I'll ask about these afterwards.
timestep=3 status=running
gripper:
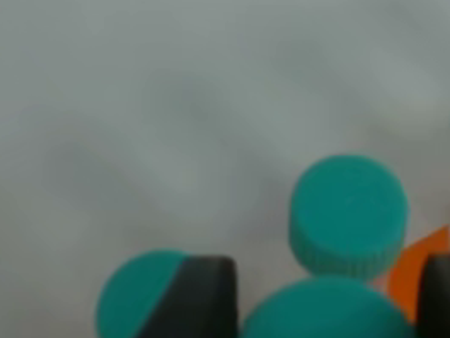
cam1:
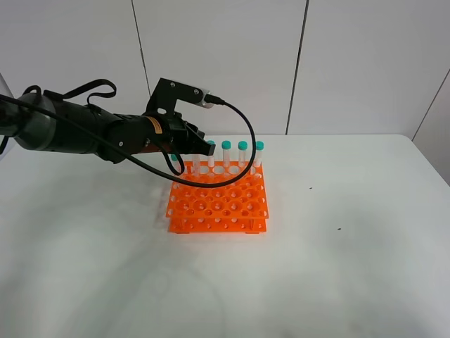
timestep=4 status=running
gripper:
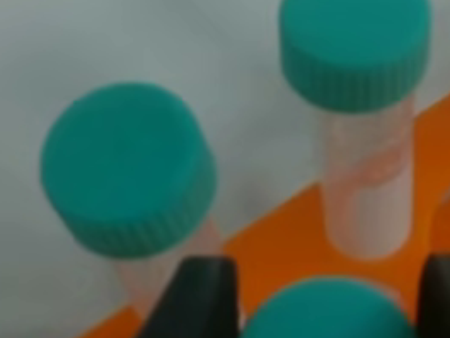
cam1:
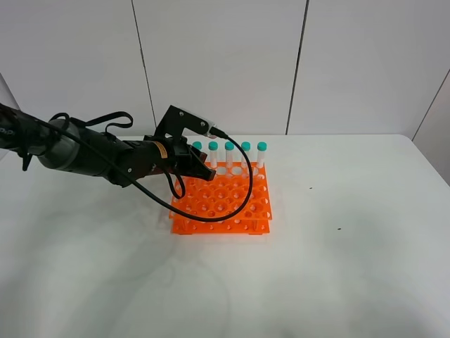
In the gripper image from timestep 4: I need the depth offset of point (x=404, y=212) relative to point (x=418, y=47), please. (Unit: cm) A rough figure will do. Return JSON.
{"answer_cm": 5}

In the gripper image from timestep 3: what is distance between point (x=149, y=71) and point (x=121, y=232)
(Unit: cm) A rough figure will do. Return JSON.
{"answer_cm": 6}

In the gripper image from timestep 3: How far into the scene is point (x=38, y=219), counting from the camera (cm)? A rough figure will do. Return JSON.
{"answer_cm": 31}

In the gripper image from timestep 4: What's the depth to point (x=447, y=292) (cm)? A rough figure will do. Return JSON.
{"answer_cm": 11}

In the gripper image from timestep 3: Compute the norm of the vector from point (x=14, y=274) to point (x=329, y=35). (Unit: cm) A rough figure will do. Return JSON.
{"answer_cm": 13}

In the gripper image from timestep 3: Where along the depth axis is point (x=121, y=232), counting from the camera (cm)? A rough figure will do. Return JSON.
{"answer_cm": 31}

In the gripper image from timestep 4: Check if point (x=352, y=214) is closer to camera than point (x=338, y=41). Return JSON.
{"answer": false}

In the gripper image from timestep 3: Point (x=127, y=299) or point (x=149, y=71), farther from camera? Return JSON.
{"answer": "point (x=149, y=71)"}

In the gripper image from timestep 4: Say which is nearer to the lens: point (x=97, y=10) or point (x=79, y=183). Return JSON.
{"answer": "point (x=79, y=183)"}

